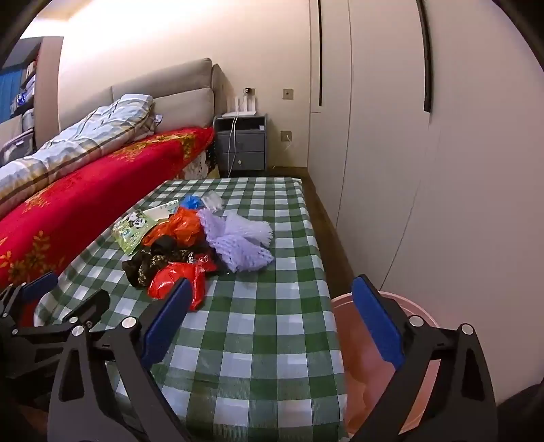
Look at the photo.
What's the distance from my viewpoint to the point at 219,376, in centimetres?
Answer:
17.1cm
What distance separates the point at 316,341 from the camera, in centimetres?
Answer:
21.2cm
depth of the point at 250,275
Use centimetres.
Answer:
30.9cm
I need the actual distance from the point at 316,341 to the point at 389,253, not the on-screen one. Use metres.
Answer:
0.329m
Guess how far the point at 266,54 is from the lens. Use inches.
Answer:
47.3in
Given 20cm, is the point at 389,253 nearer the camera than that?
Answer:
No
